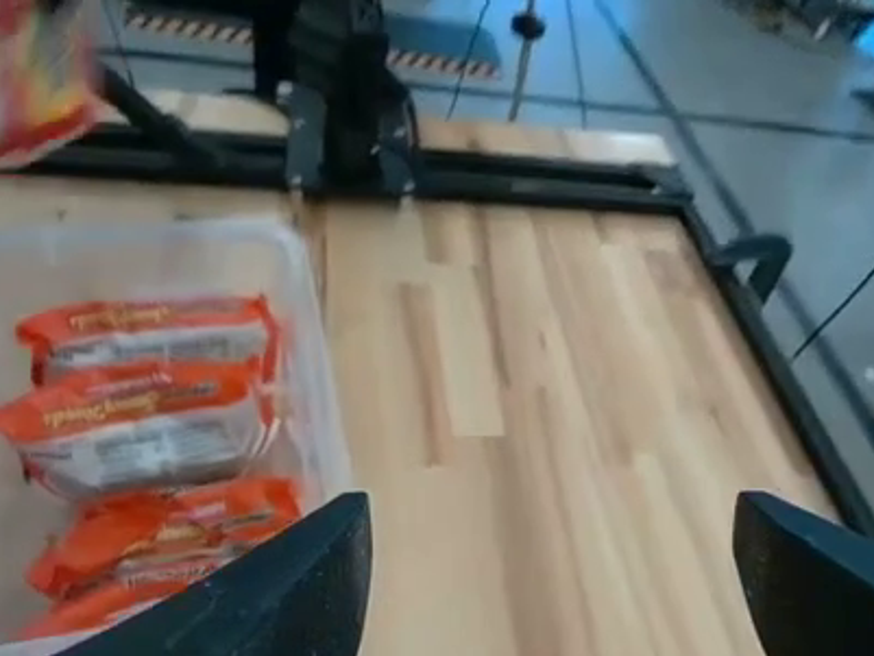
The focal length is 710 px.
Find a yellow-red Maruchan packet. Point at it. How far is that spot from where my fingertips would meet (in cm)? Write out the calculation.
Where the fingertips would meet: pixel (565, 519), depth ≈ 10.9 cm
Yellow-red Maruchan packet: pixel (136, 426), depth ≈ 37.5 cm
Ahead = object depth − fingertip depth = 37.5 − 10.9 = 26.6 cm
Right of the fingertips ≈ -20.2 cm
Down from the fingertips ≈ -0.4 cm
Straight-line distance = √(ahead² + right² + down²) = √(26.6² + (-20.2)² + (-0.4)²) = 33.4 cm
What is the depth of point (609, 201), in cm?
77.8
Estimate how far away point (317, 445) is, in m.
0.35
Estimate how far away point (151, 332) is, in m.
0.41
